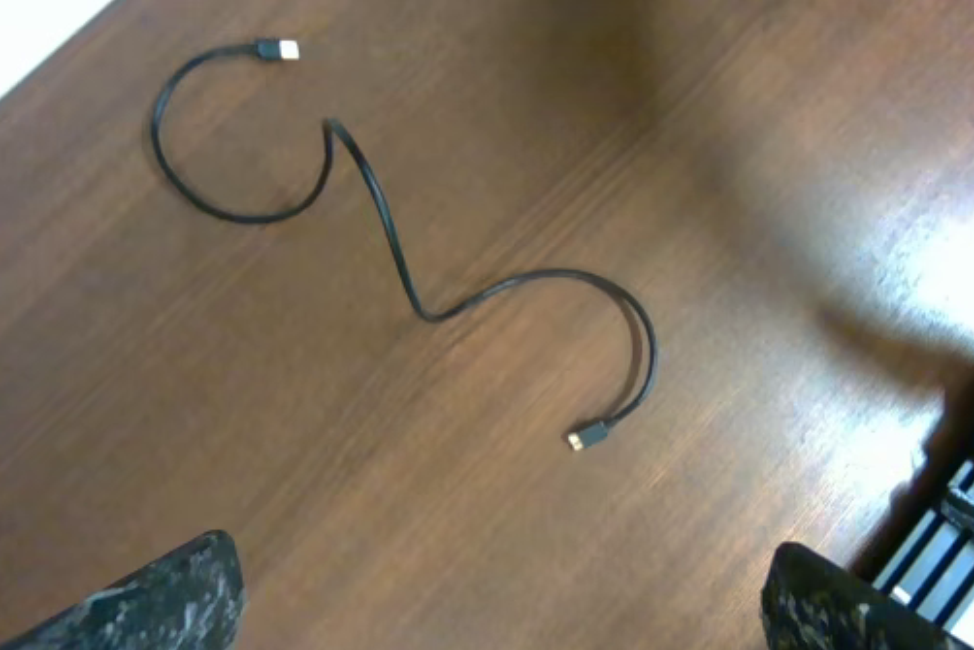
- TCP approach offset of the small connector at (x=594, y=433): 318 millimetres.
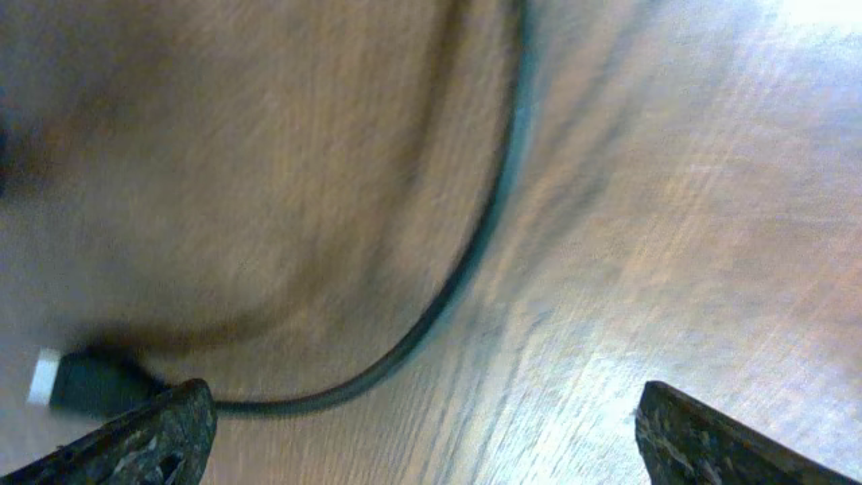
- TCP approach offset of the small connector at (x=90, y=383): 47 millimetres.
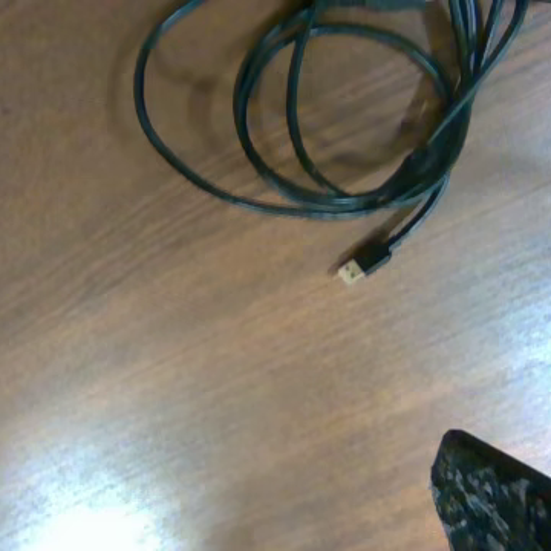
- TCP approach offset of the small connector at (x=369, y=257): 212 millimetres.
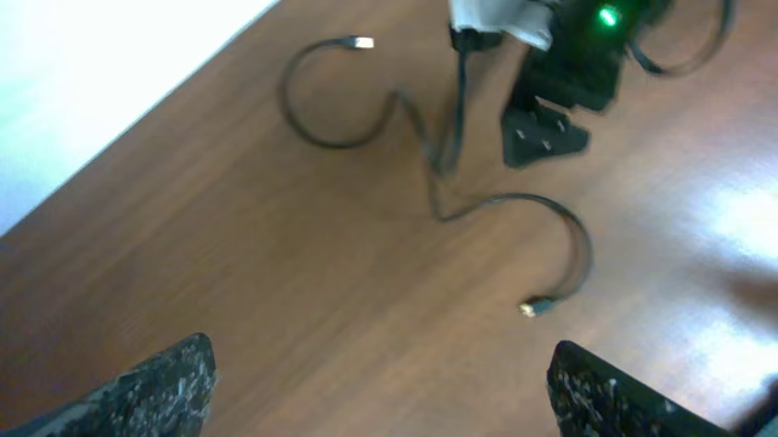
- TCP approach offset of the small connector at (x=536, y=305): 276 millimetres.
